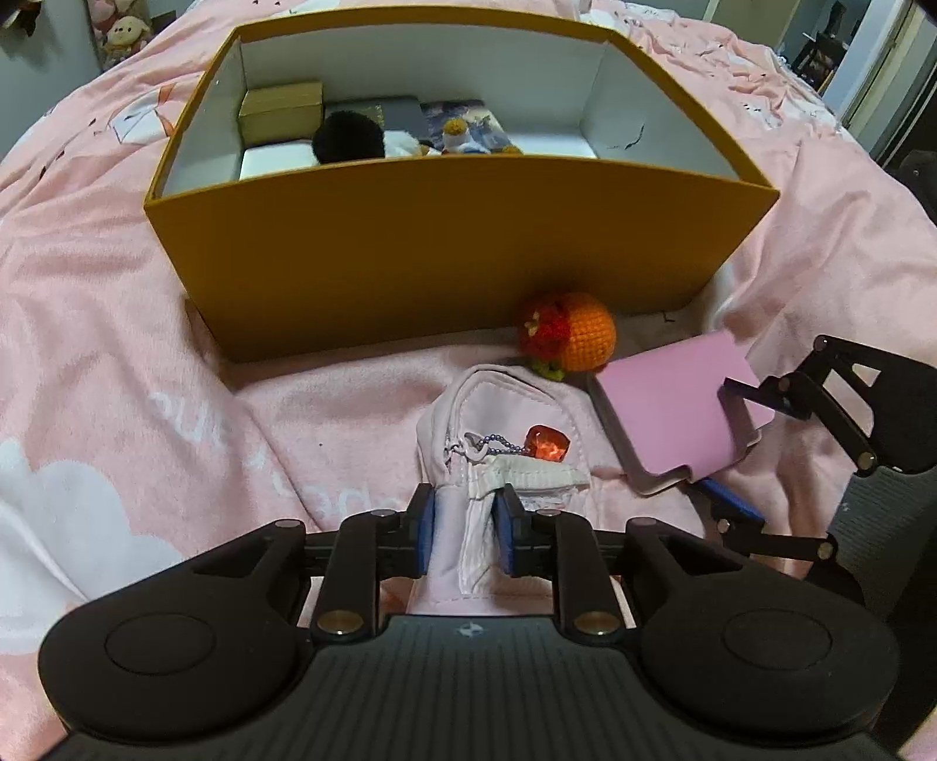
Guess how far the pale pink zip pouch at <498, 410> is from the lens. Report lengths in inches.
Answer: The depth is 7.1 in.
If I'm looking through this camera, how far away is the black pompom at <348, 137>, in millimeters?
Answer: It's roughly 168 mm from the lens.
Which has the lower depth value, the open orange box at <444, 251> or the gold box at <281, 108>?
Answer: Looks like the open orange box.
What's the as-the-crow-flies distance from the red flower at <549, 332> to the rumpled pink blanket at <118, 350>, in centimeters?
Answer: Roughly 20.3 cm.
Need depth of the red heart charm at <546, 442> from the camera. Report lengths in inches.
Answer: Maybe 7.1 in.
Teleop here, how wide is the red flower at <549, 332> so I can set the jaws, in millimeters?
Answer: Just about 24 mm.
